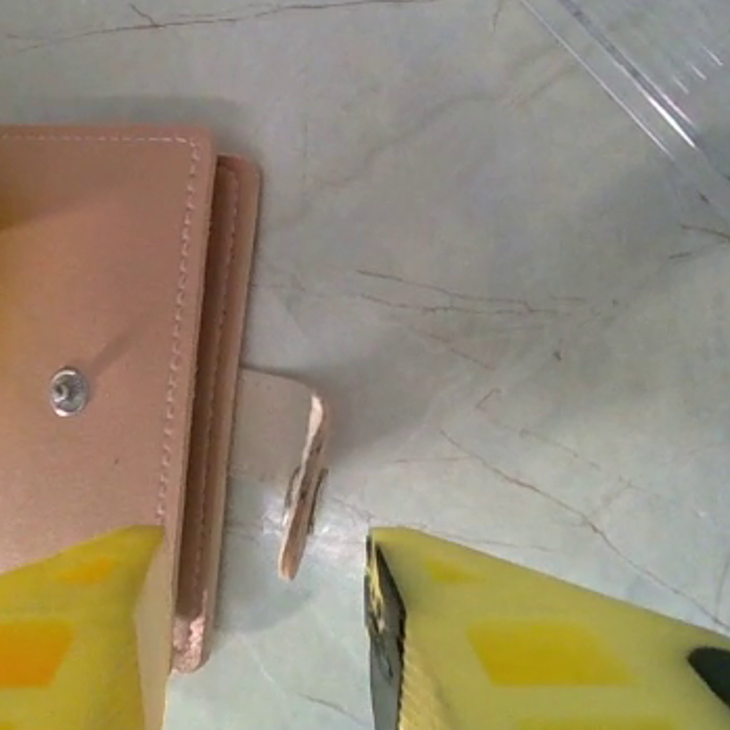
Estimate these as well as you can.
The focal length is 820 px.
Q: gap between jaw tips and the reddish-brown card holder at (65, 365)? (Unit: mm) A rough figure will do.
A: roughly 81 mm
